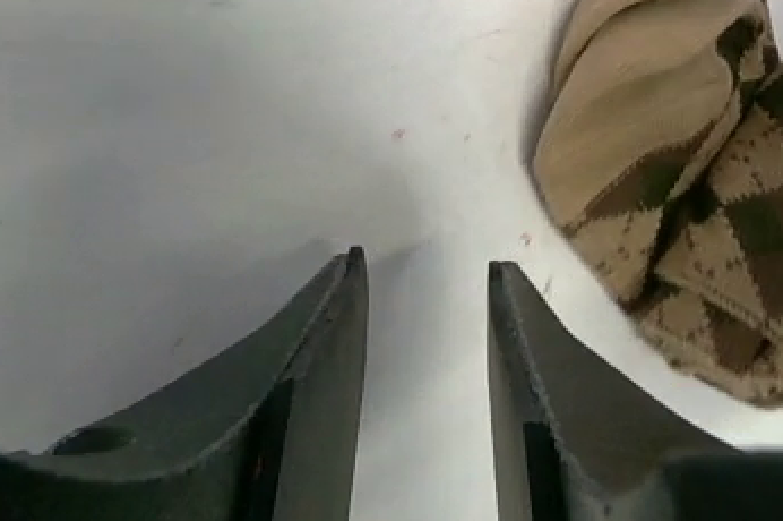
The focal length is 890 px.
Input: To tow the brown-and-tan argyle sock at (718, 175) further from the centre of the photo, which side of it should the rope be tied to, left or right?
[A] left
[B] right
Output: B
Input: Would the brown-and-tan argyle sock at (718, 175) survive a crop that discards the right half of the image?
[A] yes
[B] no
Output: B
